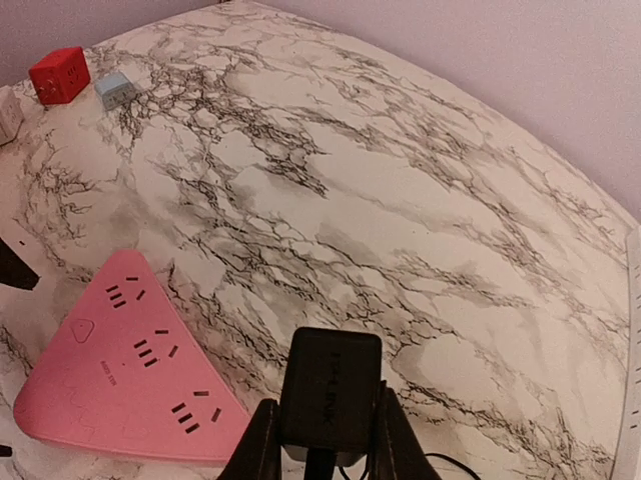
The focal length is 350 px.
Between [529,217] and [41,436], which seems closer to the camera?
[41,436]

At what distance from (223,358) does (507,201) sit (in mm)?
296

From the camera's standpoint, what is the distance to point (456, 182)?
0.32 meters

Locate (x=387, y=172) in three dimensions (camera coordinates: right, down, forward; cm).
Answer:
(7.0, -6.1, 31.5)

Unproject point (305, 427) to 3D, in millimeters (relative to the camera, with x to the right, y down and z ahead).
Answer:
(-2, 48, 78)

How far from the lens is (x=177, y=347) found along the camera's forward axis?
172 millimetres

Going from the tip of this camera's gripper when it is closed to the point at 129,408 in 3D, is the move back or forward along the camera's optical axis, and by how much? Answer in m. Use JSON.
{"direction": "forward", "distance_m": 0.048}

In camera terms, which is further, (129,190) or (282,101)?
(282,101)

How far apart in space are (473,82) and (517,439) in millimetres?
461

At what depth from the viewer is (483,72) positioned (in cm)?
41.9

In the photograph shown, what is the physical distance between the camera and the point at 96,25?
0.51 meters

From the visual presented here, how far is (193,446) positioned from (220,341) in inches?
3.03

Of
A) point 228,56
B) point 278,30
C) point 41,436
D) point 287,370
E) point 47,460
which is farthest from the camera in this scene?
point 278,30

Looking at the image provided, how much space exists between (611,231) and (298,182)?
37.3 cm

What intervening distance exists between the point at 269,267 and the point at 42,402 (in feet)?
0.56

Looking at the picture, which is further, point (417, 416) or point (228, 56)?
point (228, 56)

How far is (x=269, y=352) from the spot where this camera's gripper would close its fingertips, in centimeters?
11.8

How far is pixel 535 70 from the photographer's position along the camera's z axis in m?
0.36

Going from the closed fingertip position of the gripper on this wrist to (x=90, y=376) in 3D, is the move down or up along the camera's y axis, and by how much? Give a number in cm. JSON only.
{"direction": "down", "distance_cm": 2.1}

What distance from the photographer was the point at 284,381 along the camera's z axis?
0.291 ft

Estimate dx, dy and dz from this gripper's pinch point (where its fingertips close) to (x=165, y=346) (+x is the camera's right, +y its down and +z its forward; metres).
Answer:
(-0.081, 0.007, 0.076)

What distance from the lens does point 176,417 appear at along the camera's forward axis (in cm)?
14.6

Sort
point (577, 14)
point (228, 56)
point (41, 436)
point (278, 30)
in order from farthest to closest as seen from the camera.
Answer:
point (278, 30), point (228, 56), point (577, 14), point (41, 436)

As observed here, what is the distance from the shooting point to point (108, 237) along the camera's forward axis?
244mm

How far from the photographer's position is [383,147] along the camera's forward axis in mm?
337

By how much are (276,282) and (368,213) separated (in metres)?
0.10

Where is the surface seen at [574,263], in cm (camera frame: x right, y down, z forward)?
(25.8, 2.5, 27.3)
